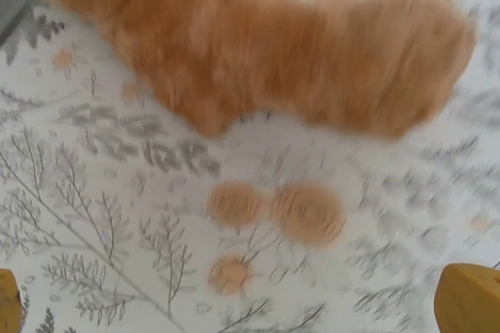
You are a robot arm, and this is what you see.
Along the tool's pointing axis, how far past the tip is the sheet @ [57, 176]?
Options: 206 mm | 143 mm
143 mm
Which way is the sheet from the fingertips, left or right, and how far?
Options: right: 96 mm | left: 96 mm
left: 96 mm
